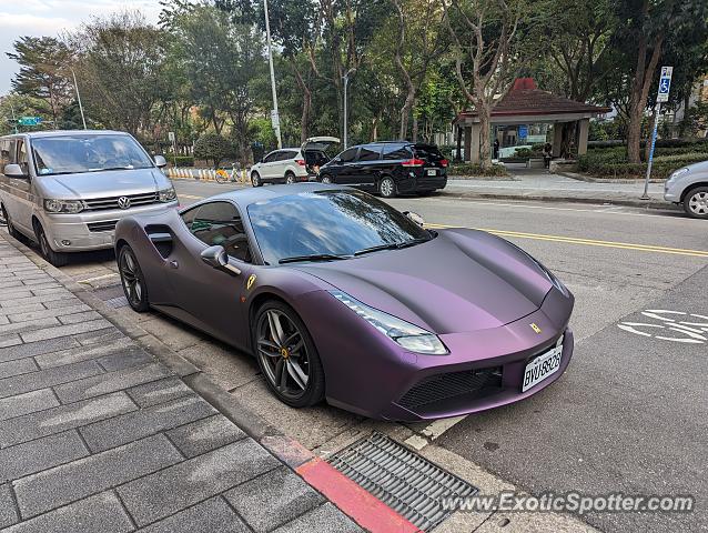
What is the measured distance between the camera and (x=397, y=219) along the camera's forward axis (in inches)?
160

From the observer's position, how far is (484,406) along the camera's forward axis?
8.20ft

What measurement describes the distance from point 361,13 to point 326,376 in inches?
940

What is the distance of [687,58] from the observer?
2202 cm

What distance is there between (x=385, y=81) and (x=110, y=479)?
109 ft

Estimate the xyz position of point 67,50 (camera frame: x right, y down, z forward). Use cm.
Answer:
(-2805, -2111, 4750)

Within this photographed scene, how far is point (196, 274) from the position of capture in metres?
3.81

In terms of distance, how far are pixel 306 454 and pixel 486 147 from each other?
19.7 metres

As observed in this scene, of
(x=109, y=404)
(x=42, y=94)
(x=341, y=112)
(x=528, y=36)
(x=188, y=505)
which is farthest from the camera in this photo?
(x=42, y=94)

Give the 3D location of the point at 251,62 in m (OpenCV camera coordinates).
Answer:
(-7.17, -14.22, 33.91)

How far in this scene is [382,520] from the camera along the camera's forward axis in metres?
2.07

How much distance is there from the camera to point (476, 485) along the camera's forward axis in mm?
2318

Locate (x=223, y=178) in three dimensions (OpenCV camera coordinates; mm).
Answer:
(-7085, -4794, 26391)

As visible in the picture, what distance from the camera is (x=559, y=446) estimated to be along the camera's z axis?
2566 millimetres

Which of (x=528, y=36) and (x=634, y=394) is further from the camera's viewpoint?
(x=528, y=36)

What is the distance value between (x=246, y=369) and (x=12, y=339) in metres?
2.21

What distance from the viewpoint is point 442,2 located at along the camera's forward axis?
60.8 feet

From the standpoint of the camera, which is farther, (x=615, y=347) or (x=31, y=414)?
(x=615, y=347)

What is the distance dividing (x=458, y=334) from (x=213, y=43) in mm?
35718

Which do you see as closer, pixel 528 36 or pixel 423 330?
pixel 423 330

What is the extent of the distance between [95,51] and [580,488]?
146 ft

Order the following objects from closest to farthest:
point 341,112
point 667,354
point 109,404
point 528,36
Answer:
point 109,404, point 667,354, point 528,36, point 341,112

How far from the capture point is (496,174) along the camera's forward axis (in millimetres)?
20422
